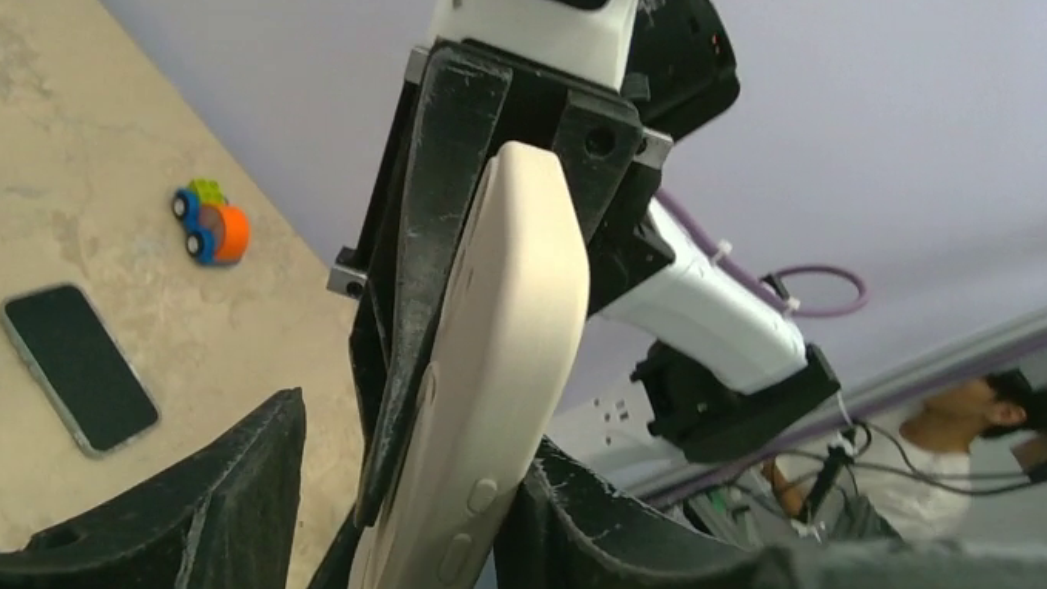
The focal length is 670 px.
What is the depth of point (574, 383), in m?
0.88
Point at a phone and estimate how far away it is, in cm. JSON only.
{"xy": [79, 367], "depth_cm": 54.6}
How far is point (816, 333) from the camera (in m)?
0.76
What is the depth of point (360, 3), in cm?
76.4
